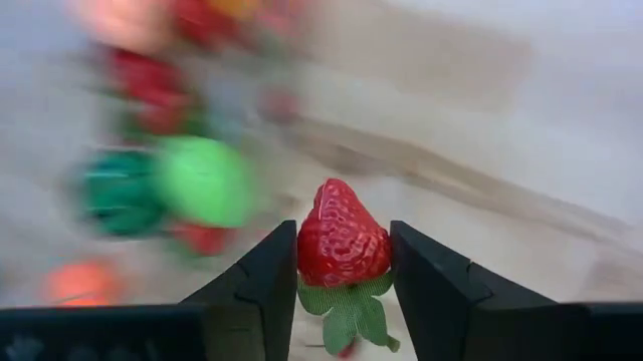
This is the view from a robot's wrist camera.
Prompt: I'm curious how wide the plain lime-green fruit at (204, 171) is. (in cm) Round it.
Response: 6 cm

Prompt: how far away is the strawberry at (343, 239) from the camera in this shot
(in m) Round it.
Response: 0.10 m

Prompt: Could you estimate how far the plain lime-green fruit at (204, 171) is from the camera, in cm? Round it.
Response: 19 cm

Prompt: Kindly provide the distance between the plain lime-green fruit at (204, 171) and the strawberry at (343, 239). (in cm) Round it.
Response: 12 cm

